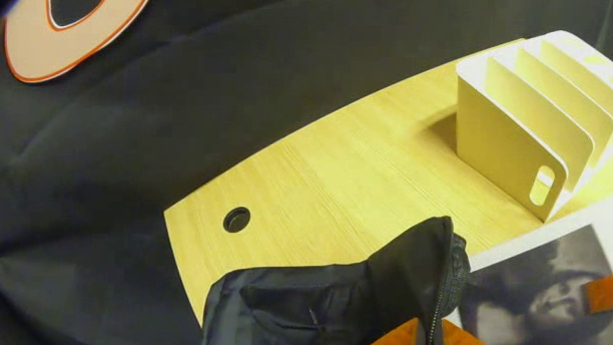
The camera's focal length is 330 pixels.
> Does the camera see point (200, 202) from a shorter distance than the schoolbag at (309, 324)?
No.
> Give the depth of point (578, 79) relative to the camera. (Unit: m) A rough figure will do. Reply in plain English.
The camera is separated from point (578, 79) by 0.41 meters.
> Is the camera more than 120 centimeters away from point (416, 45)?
No.
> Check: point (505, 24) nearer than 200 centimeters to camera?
Yes.
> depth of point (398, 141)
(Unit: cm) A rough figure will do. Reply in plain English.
In camera coordinates, point (398, 141) has a depth of 60 centimeters.
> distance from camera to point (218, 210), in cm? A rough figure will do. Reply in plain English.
The depth of point (218, 210) is 62 centimeters.
